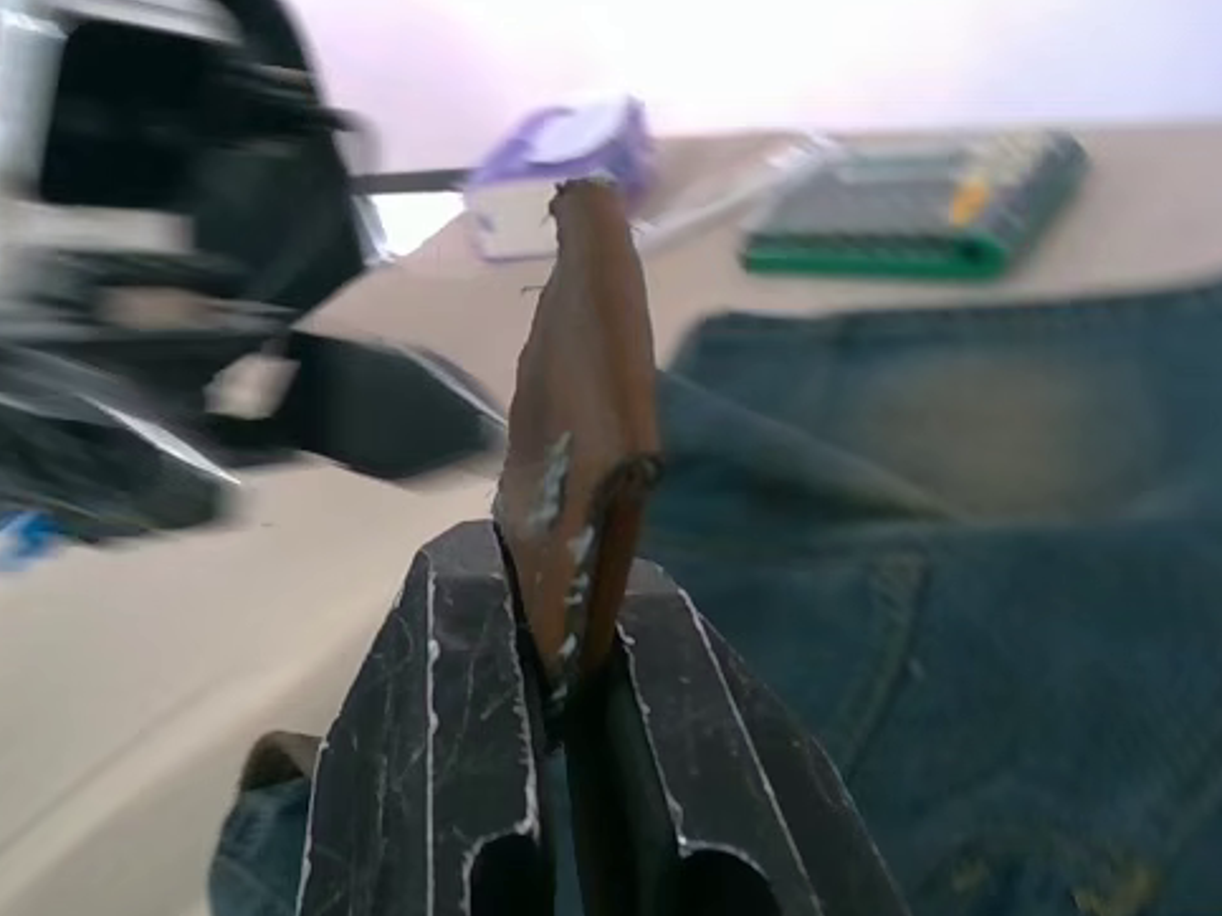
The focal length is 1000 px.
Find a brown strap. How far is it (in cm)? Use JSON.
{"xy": [583, 436], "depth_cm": 6.7}
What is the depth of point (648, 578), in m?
0.079
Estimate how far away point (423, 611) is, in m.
0.073
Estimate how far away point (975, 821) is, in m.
0.254
